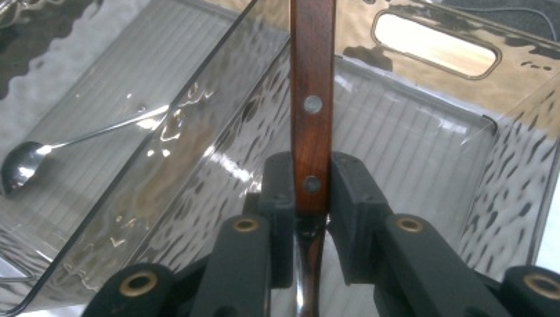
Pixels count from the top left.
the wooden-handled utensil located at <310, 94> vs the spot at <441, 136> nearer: the wooden-handled utensil located at <310, 94>
